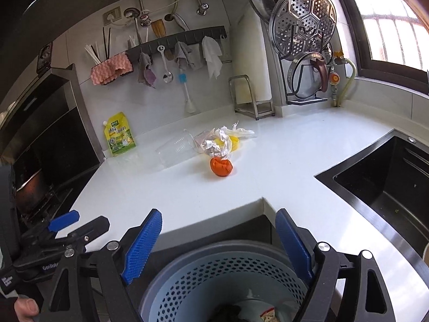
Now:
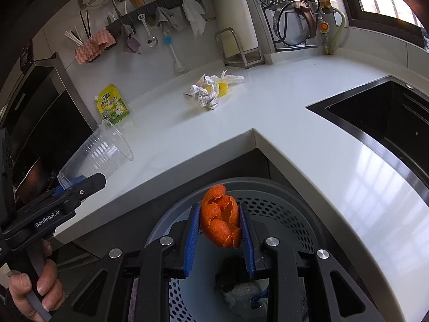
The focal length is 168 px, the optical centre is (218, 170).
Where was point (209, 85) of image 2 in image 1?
[223, 141]
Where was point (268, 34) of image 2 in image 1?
[281, 85]
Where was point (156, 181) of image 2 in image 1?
[164, 236]
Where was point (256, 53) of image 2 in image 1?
[268, 104]
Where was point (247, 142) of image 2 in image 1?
[255, 209]
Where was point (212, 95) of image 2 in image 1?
[224, 152]
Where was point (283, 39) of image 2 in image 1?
[295, 93]
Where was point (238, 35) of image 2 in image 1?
[252, 83]
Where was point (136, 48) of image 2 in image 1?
[151, 81]
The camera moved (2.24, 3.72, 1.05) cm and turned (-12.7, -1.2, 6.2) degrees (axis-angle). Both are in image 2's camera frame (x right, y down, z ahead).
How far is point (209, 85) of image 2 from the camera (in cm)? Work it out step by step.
Match in image 1: (223, 141)
Lens distortion: too large to triangulate
Depth ≈ 30.8 cm
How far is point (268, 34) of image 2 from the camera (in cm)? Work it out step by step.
Match in image 1: (281, 85)
Lens distortion: too large to triangulate
Depth ≈ 40.6 cm
